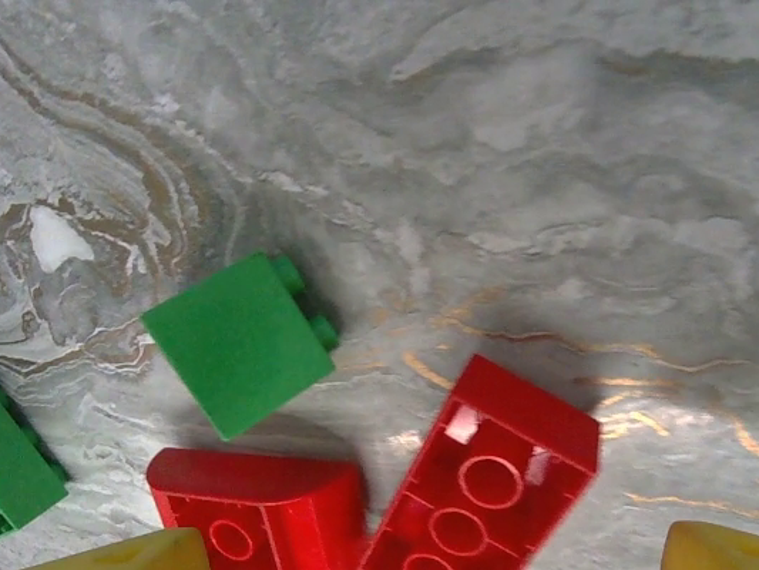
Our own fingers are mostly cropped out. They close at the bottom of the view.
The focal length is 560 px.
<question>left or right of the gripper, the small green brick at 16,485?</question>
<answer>The small green brick at 16,485? left.</answer>
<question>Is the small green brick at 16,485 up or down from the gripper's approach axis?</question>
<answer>It's down.</answer>
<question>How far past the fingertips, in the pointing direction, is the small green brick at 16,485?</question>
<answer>7.2 centimeters forward.</answer>
